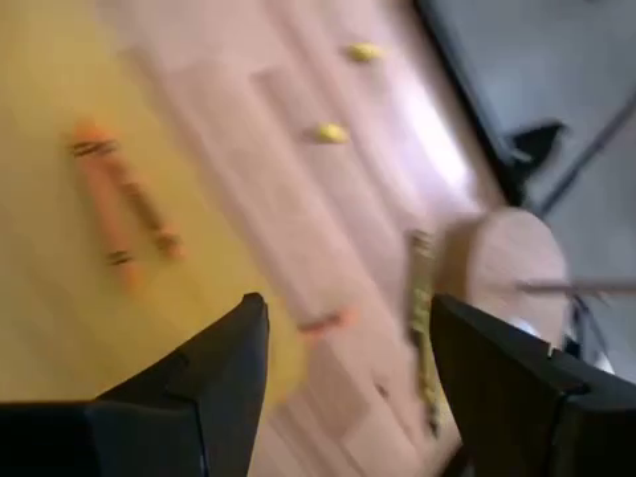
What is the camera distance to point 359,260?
1.069 ft

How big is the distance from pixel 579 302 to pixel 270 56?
381 mm

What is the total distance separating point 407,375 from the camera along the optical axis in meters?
0.34

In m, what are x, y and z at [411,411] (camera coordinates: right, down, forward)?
(0.073, 0.135, 0.336)

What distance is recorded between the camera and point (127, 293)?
0.775 feet

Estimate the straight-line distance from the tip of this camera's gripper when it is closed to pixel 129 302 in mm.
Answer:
172

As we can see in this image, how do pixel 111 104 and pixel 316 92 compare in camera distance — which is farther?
pixel 316 92

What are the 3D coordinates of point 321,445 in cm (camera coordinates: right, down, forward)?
(0.2, 14.0, 29.0)

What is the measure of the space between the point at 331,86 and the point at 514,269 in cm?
21.8

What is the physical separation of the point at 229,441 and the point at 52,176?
0.21 metres

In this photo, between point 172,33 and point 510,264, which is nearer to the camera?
point 172,33

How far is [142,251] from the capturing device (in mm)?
243

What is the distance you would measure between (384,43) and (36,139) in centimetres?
27.7

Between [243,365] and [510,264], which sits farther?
[510,264]

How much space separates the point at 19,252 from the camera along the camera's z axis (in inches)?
8.34

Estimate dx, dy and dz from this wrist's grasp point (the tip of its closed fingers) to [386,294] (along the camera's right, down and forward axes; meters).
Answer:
(0.043, 0.026, 0.227)

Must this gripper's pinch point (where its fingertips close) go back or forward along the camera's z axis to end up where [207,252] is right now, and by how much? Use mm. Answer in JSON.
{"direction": "forward", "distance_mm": 154}

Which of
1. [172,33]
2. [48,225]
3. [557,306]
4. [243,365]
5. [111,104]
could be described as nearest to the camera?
[243,365]

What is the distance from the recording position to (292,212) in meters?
0.30

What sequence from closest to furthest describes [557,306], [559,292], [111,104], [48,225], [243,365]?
[243,365] < [48,225] < [111,104] < [559,292] < [557,306]

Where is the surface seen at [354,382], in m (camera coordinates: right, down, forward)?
(0.026, 0.104, 0.311)

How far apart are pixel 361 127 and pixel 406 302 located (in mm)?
145

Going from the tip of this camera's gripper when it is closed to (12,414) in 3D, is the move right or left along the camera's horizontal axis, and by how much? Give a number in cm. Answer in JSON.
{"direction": "left", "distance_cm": 3.4}

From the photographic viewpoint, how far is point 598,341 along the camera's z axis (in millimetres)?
448

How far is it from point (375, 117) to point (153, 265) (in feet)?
0.69

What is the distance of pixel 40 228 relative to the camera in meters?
0.22

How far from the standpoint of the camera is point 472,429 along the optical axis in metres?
0.08
